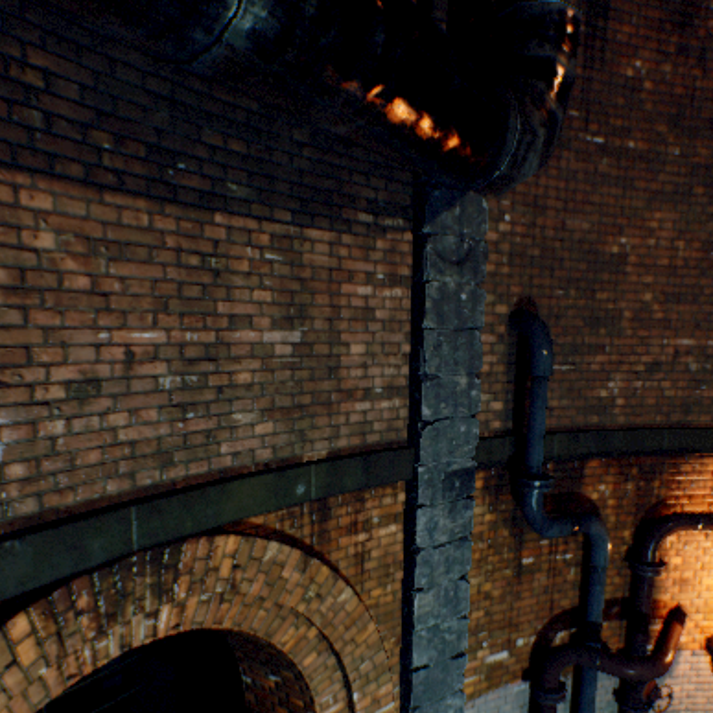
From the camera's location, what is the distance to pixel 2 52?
2925 millimetres

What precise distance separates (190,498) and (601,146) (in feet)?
16.4

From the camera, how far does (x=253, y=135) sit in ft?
13.3

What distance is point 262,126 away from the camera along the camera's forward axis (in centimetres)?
410

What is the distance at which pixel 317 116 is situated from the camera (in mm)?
2553

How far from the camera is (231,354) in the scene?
3.97 m

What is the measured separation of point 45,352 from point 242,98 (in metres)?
2.02

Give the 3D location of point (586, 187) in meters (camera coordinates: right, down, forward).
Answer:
(2.26, -1.62, 5.83)

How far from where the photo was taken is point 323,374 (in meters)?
4.53

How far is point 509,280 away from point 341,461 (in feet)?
7.89

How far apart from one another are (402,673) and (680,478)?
3770 millimetres

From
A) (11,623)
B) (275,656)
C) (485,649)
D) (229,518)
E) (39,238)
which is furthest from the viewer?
(485,649)

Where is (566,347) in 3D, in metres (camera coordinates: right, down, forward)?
(2.14, -0.07, 5.87)

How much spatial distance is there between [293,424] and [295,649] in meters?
1.81

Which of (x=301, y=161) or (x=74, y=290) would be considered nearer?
(x=74, y=290)

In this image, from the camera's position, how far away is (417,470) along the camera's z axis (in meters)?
4.94

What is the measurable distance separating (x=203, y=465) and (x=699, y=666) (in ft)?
21.2

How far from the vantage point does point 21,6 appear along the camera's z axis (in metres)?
3.00

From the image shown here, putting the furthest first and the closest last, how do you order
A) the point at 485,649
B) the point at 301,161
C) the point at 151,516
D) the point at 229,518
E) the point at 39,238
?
1. the point at 485,649
2. the point at 301,161
3. the point at 229,518
4. the point at 151,516
5. the point at 39,238

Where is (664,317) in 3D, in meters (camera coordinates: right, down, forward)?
(3.29, -0.39, 6.15)

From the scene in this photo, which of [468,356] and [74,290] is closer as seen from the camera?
[74,290]

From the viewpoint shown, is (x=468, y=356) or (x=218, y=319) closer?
(x=218, y=319)

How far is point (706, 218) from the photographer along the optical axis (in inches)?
242
